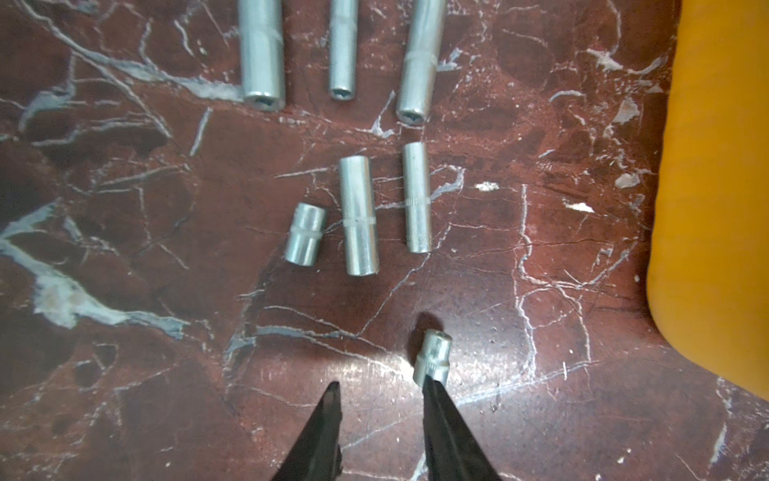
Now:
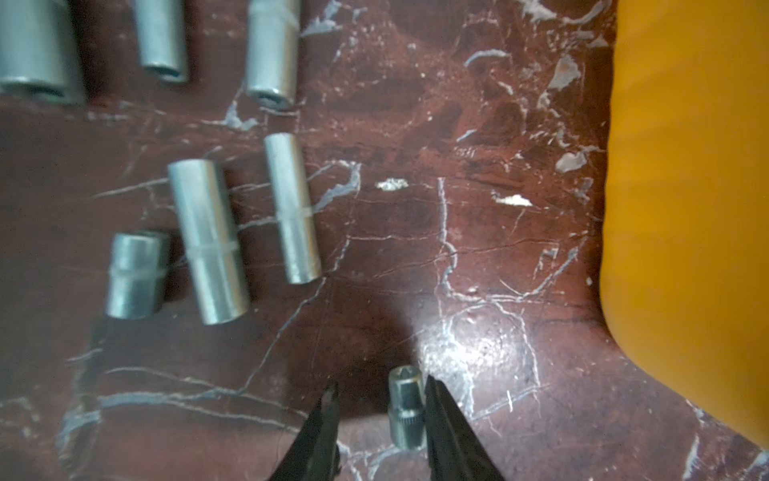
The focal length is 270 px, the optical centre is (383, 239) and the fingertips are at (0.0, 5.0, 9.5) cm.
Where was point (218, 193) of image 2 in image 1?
[369, 181]
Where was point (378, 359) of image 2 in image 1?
[463, 322]
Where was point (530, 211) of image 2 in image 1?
[592, 216]
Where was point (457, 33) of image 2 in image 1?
[545, 76]
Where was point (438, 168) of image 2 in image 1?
[523, 176]
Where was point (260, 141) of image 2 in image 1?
[396, 146]
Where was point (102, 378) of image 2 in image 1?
[261, 312]
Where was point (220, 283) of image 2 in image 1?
[364, 247]
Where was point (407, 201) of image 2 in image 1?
[497, 200]
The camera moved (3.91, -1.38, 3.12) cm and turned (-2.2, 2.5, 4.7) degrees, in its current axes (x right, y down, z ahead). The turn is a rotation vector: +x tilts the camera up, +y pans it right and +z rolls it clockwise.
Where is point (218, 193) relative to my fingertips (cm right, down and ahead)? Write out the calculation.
Match in image 1: (369, 181)
Lens distortion: small
Without the rotation = (369, 181) rotated by (2.2, -2.5, -4.7) degrees = (352, 172)
Disparity in x = 352 - 218 = 134 px
Pixels from centre = 352 - 383 = -31 px
Depth = (focal length * move right - pixels from centre * move ahead) / disparity = (270 * 3.91 - (-31) * 3.12) / 134 = (1055.7 - (-96.72)) / 134 = 1152.42 / 134 = 8.6 cm
Right of the camera = (x - centre x) * depth / focal length = (218 - 383) * 8.6 / 270 = -5.3 cm
Down from the camera = (y - centre y) * depth / focal length = (193 - 239) * 8.6 / 270 = -1.5 cm
Offset = (right, down, depth) - fingertips = (-5.3, -1.5, 8.6) - (0.0, 5.0, 9.5) = (-5.3, -6.5, -0.9) cm
Between the fingers? no
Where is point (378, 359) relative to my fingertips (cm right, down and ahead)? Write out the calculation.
Match in image 1: (463, 322)
Lens distortion: small
Without the rotation = (463, 322) rotated by (2.2, -2.5, -4.7) degrees = (456, 304)
Disparity in x = 456 - 378 = 78 px
Pixels from centre = 456 - 383 = 73 px
Depth = (focal length * move right - pixels from centre * move ahead) / disparity = (270 * 3.91 - 73 * 3.12) / 78 = (1055.7 - 227.76) / 78 = 827.94 / 78 = 10.6 cm
Right of the camera: about -0.2 cm
Down from the camera: about 4.4 cm
Offset = (right, down, depth) - fingertips = (-0.2, 4.4, 10.6) - (0.0, 5.0, 9.5) = (-0.2, -0.6, 1.1) cm
Between the fingers? maybe
